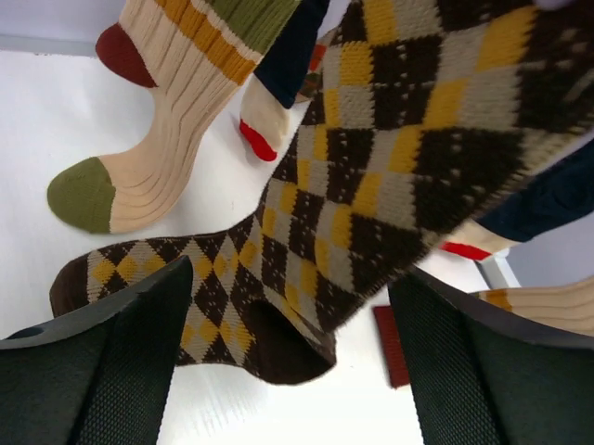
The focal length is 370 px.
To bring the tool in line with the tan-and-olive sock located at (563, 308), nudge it right.
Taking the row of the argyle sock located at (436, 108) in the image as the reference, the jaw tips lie below it.
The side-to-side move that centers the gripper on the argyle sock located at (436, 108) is 3.5 centimeters to the right.
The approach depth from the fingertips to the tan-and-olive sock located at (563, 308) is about 3.4 centimeters.
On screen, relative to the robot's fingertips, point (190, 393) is lower.
